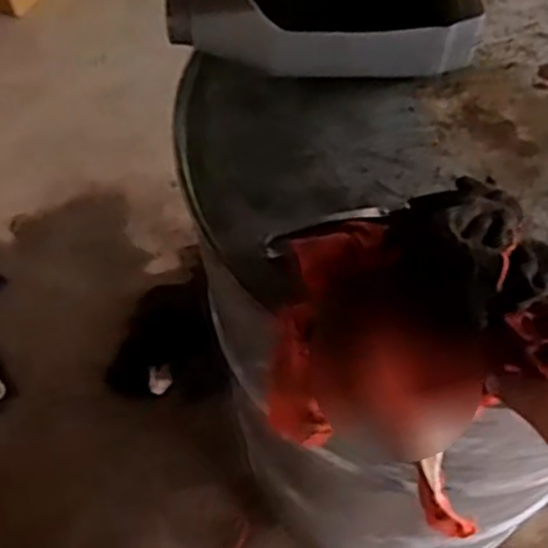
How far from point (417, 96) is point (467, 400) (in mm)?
321

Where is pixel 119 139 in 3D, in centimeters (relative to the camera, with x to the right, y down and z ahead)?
(-40.2, -35.2, 201.4)

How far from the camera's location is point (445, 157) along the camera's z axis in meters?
0.694

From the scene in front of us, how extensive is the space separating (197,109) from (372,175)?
17.7cm

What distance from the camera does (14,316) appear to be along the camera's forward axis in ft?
5.127

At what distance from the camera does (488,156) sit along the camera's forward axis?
0.692 meters

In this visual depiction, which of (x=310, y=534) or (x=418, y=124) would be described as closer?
(x=418, y=124)

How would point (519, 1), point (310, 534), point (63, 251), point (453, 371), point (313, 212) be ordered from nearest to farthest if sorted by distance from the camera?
point (453, 371), point (313, 212), point (519, 1), point (310, 534), point (63, 251)

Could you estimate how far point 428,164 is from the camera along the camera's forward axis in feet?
2.272

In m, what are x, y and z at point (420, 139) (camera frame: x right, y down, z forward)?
(0.137, -0.126, 0.709)

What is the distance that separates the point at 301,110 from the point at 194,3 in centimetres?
13.5

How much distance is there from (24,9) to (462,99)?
1653 mm

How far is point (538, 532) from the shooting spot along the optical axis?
1.422 metres

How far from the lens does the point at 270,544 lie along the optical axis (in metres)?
1.314

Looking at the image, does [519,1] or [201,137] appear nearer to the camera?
[201,137]

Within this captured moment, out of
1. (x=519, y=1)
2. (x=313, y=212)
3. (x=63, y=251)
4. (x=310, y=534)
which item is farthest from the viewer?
(x=63, y=251)

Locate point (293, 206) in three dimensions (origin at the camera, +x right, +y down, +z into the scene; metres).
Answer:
(0.018, -0.060, 0.679)

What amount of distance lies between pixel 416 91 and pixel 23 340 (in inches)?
42.34

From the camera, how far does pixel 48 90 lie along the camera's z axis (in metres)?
1.971

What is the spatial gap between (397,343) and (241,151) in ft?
0.803

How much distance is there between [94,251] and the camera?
1.673m

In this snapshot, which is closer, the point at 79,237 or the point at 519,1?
the point at 519,1

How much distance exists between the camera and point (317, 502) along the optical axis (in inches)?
52.00
